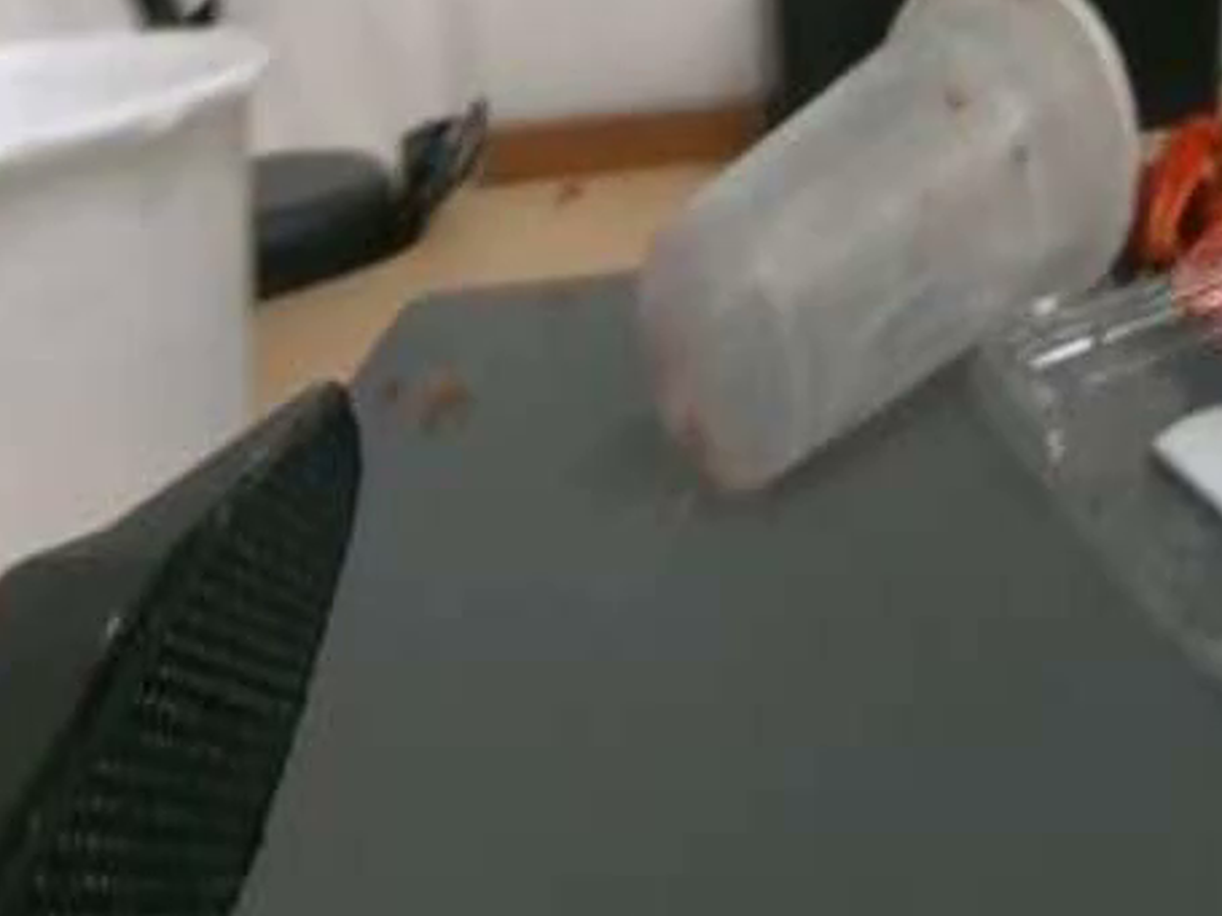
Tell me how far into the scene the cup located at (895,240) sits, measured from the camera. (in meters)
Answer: Its depth is about 0.340 meters.
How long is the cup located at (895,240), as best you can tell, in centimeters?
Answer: About 15.7 centimeters, I think.
